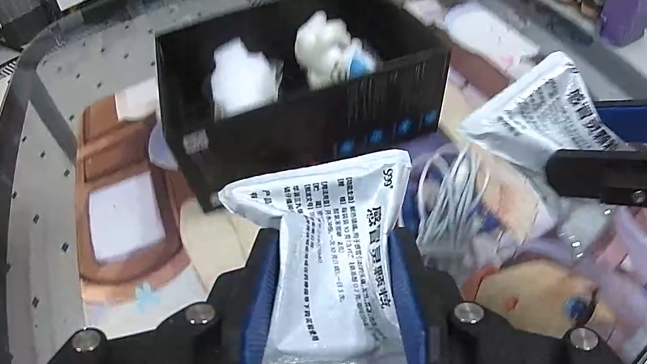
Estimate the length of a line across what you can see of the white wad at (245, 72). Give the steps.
Actual size: about 4.5 cm
Edges: (210, 84), (274, 64)
Size in the image = sqrt((274 - 210)^2 + (84 - 64)^2) = 67 px
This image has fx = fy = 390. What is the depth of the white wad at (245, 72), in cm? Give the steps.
Distance = focal length * actual size / size in the image = 390 * 4.5 / 67 = 26.2 cm
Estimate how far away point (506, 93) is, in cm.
13.9
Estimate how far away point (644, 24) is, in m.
1.108
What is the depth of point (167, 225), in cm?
23.5
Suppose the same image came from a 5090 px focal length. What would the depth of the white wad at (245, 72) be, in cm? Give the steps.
Distance = focal length * actual size / size in the image = 5090 * 4.5 / 67 = 341.9 cm
